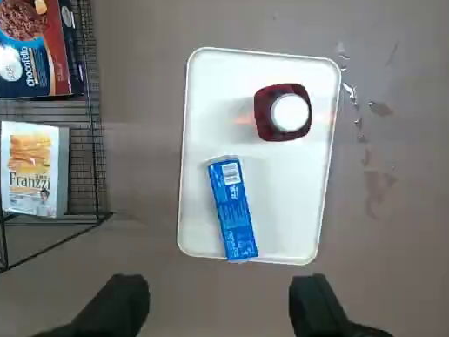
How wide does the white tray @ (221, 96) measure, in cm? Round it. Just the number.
27
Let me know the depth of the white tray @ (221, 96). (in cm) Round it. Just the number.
59
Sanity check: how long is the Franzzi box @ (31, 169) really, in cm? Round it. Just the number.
16
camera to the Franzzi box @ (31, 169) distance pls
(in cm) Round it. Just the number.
56
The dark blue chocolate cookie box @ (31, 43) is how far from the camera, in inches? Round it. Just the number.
20
